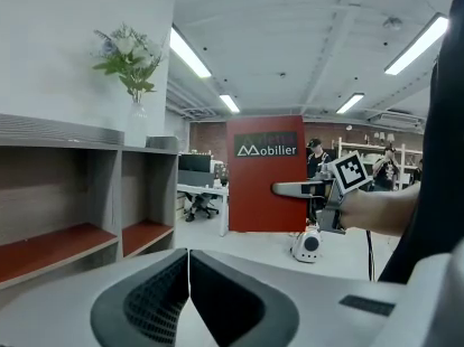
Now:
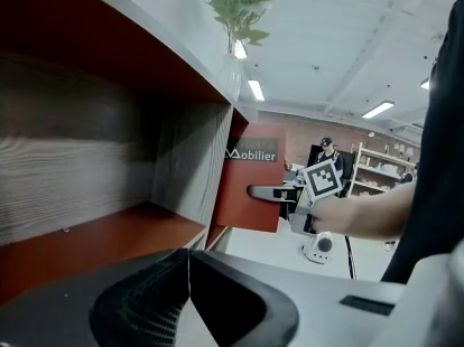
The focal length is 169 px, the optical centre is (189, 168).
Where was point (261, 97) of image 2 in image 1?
[236, 109]
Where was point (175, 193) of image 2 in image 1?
[99, 215]
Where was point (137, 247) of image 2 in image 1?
[62, 248]
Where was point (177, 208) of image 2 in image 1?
[102, 226]
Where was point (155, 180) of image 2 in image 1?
[89, 206]
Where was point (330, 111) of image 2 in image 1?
[305, 112]
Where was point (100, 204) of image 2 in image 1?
[47, 224]
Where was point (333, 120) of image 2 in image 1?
[310, 120]
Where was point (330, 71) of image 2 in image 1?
[295, 75]
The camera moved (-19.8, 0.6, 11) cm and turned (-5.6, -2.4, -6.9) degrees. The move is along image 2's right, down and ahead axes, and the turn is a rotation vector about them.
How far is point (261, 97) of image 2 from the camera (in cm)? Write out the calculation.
Same point in image 1: (236, 109)
Lens distortion: too large to triangulate
Estimated depth ≈ 371.6 cm
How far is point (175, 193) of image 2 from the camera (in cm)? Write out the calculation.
Same point in image 1: (99, 215)
Lens distortion: too large to triangulate
Estimated depth ≈ 30.8 cm
